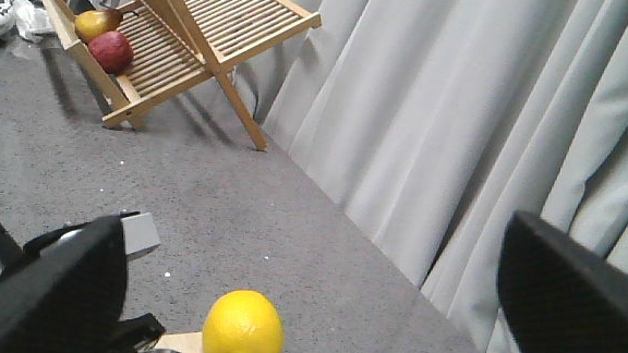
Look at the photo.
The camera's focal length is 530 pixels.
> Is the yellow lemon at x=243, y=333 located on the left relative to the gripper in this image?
yep
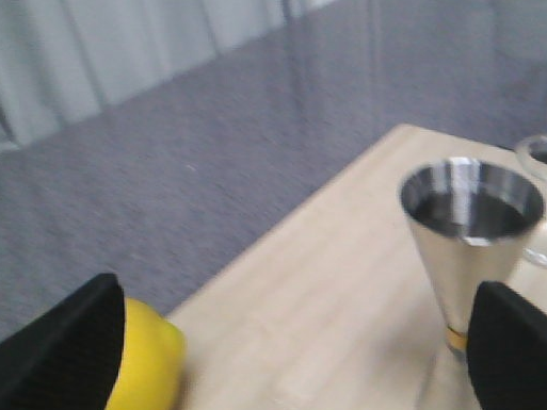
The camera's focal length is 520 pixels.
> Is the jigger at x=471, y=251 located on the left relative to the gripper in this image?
nope
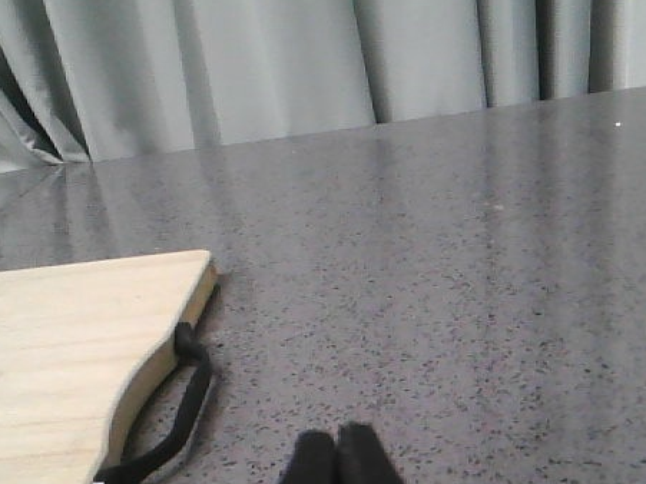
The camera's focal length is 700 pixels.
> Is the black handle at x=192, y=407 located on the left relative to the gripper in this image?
yep
